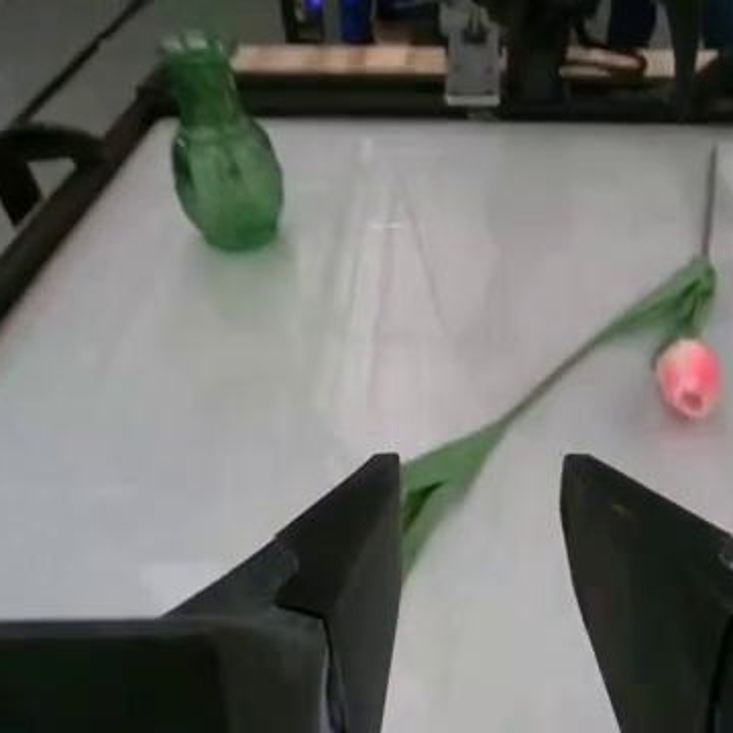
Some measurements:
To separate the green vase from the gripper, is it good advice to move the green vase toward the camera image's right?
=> no
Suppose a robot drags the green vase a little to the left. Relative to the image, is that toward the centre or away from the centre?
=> away from the centre
